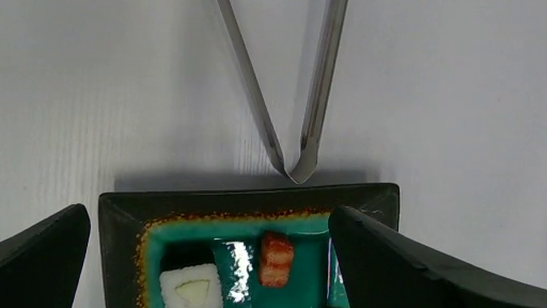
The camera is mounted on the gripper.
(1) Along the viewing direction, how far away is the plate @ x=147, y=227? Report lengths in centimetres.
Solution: Looks like 28.3 cm.
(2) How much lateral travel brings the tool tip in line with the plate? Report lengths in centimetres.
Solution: I'd say 4.6 cm to the left.
